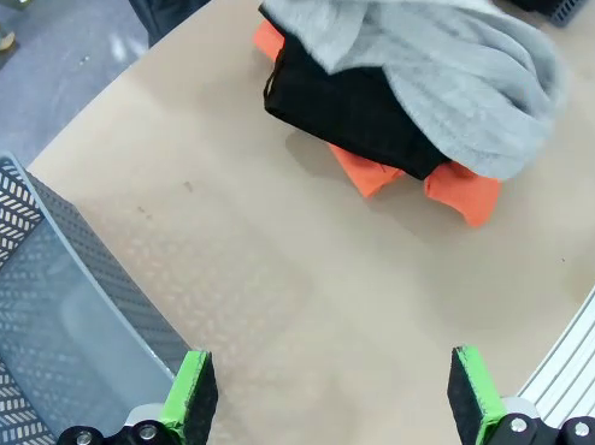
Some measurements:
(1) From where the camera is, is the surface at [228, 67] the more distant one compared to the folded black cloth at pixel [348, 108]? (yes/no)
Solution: Yes
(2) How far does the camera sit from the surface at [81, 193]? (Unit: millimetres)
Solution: 473 millimetres
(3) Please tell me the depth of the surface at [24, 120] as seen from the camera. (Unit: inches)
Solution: 60.2 inches
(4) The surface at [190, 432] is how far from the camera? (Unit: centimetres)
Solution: 10.3 centimetres
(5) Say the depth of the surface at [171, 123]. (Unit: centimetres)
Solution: 48.6 centimetres
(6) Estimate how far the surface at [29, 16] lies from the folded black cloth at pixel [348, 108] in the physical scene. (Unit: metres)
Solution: 2.098 metres
